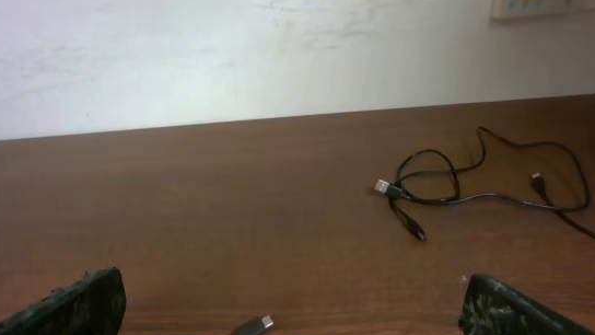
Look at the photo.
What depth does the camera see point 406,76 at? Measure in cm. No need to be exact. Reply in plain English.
The camera sees point 406,76 at a depth of 59 centimetres.

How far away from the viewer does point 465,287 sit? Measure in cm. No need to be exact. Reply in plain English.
The z-distance from the camera to point 465,287 is 29 centimetres.

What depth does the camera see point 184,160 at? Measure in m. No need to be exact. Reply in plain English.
Measured from the camera, point 184,160 is 0.52 metres away.

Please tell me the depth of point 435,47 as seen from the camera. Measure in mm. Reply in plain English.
The range from the camera to point 435,47 is 571 millimetres.

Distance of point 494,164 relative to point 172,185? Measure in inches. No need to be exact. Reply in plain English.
The distance from point 172,185 to point 494,164 is 16 inches.

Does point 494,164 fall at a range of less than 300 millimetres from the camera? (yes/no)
no

